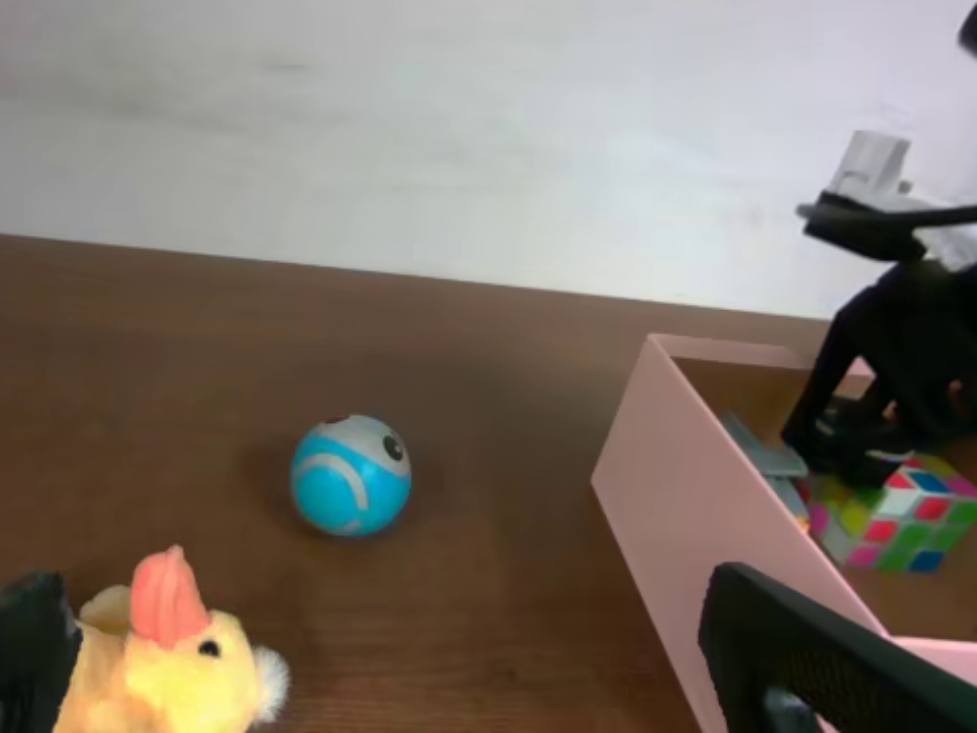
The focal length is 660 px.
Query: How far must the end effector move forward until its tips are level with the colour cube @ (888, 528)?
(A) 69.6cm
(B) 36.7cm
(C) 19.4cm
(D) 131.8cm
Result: (C)
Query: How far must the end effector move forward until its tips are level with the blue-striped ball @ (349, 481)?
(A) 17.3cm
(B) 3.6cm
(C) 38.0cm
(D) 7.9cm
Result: (A)
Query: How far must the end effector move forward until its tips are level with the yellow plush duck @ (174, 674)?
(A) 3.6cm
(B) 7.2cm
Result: (B)
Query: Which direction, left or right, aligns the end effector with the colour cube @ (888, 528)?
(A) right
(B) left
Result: (A)
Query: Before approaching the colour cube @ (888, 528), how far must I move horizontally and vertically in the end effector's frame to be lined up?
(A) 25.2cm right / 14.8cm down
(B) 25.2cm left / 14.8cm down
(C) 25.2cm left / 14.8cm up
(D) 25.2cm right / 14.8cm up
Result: (A)
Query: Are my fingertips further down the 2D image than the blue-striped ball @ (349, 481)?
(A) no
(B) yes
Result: (B)
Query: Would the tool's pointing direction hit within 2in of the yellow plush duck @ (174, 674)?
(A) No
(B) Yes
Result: (A)
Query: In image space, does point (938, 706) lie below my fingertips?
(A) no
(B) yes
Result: (B)
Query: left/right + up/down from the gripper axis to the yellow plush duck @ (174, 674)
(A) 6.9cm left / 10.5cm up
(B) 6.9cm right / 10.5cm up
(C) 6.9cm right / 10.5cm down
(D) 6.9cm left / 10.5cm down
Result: (D)
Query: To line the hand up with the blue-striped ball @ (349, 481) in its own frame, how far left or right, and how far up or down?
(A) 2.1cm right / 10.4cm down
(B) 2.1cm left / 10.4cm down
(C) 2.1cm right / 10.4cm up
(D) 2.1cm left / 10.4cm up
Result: (B)
